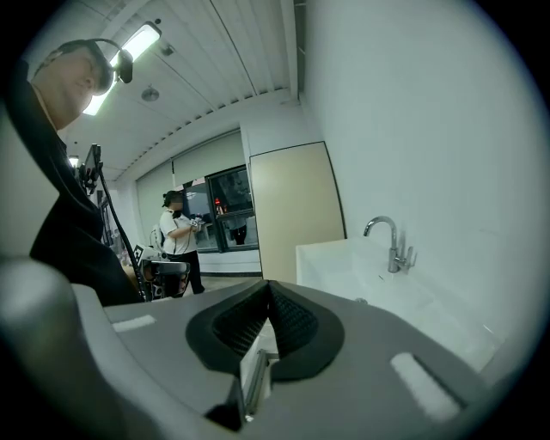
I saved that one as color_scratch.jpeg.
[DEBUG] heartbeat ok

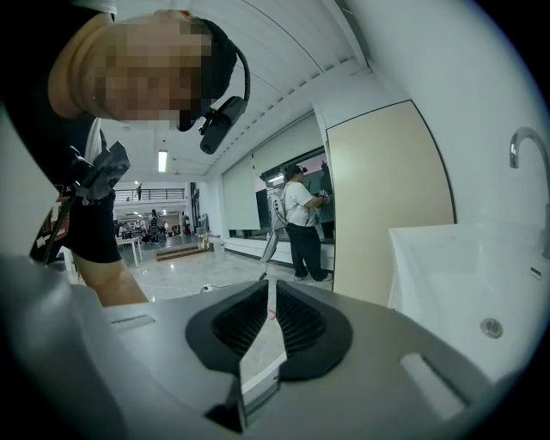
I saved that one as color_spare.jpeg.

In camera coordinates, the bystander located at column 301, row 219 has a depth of 1.5m.
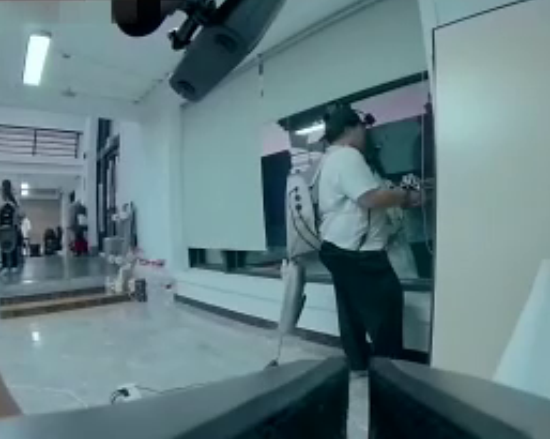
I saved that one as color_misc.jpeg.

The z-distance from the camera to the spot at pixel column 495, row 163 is 0.9m.
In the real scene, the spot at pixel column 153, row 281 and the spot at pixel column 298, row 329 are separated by 2.6m, point to point.
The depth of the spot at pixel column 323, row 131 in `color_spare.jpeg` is 1.6m.
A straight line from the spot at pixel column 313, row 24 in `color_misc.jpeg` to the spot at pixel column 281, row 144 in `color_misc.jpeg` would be 1.1m long.
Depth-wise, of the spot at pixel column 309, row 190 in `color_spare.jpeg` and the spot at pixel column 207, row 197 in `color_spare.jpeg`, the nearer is the spot at pixel column 309, row 190 in `color_spare.jpeg`.
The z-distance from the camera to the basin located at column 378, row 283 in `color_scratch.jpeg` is 0.5m.
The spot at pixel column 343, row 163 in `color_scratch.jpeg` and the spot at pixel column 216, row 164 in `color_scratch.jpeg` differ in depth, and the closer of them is the spot at pixel column 343, row 163 in `color_scratch.jpeg`.
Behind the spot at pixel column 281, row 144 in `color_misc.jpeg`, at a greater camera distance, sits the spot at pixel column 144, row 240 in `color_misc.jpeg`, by 2.0m.
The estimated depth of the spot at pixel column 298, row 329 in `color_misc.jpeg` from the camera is 2.6m.
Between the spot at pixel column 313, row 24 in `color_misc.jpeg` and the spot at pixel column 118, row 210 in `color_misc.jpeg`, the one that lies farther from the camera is the spot at pixel column 118, row 210 in `color_misc.jpeg`.
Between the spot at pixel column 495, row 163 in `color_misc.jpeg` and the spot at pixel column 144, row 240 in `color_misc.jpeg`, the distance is 4.8m.
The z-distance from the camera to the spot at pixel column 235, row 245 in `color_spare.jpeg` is 3.6m.
